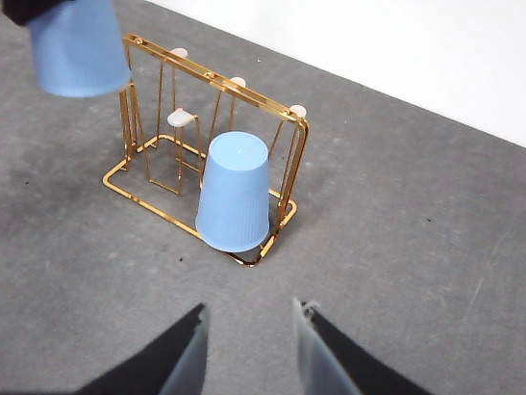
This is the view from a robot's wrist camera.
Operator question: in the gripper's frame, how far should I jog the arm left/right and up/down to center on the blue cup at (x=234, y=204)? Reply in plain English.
Move the gripper 2.4 cm left and 5.4 cm down.
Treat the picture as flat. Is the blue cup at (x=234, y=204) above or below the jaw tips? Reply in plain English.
The blue cup at (x=234, y=204) appears above the jaw tips in the picture.
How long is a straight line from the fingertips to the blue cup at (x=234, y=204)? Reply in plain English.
My estimate: 28.3 cm.
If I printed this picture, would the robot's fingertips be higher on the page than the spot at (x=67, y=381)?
Yes.
